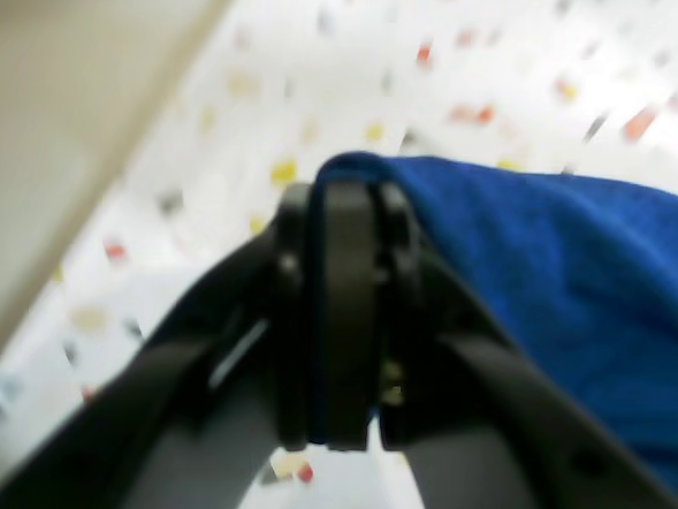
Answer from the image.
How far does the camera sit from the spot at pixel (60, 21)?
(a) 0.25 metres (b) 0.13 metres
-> a
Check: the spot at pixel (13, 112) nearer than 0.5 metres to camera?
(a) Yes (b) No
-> a
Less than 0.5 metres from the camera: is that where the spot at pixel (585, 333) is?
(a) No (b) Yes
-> b
